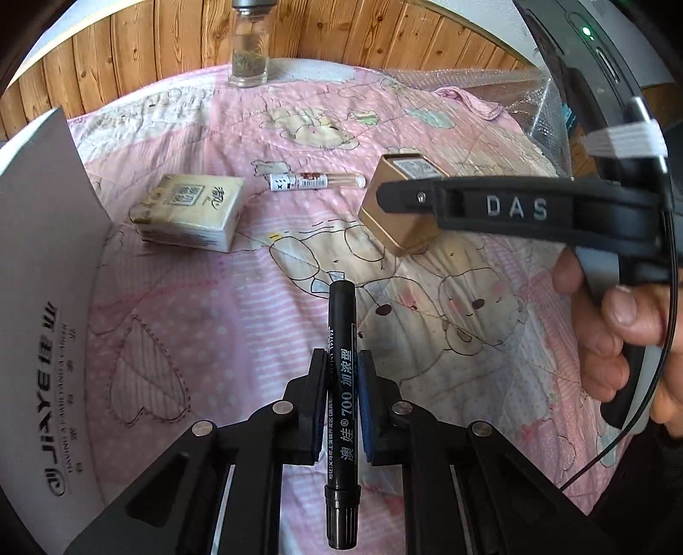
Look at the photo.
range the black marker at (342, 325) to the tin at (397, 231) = 8 cm
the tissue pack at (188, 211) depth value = 15 cm
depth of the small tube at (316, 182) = 21 cm
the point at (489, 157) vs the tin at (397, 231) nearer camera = the tin at (397, 231)
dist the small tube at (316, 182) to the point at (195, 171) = 12 cm
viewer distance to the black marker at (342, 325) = 12 cm
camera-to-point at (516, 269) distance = 22 cm
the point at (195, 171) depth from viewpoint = 20 cm
